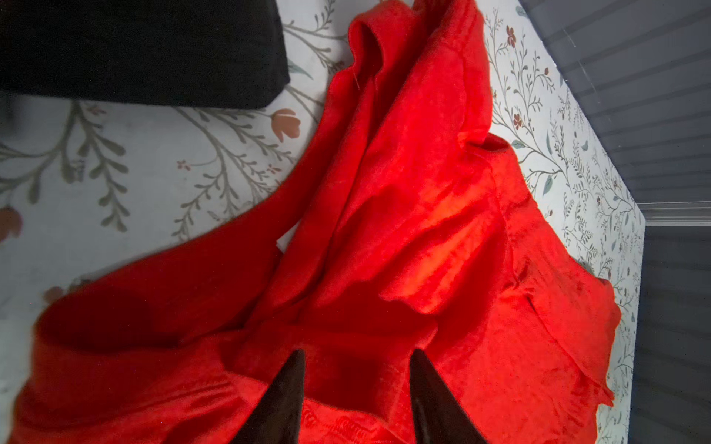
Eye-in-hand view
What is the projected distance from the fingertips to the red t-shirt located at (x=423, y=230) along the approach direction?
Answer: about 0.085 m
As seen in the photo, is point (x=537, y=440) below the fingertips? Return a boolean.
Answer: true
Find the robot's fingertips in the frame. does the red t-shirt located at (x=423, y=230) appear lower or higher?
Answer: higher
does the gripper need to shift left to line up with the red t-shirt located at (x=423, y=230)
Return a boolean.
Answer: false
